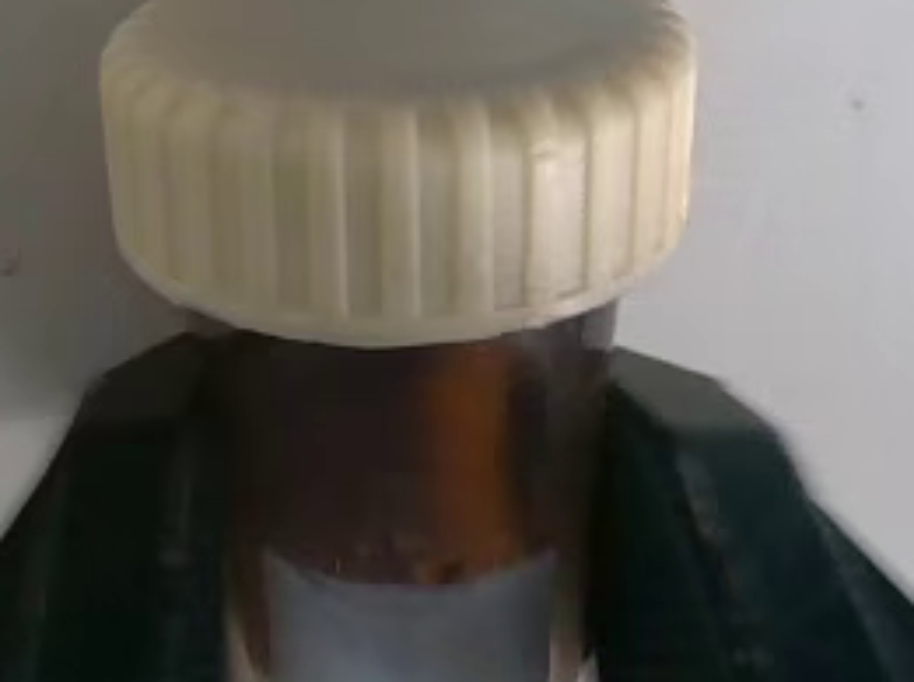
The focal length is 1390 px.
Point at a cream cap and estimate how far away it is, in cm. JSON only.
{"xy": [390, 141], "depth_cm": 6.9}
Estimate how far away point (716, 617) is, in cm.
6.8
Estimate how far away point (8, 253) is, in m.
0.104
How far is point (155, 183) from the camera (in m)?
0.075
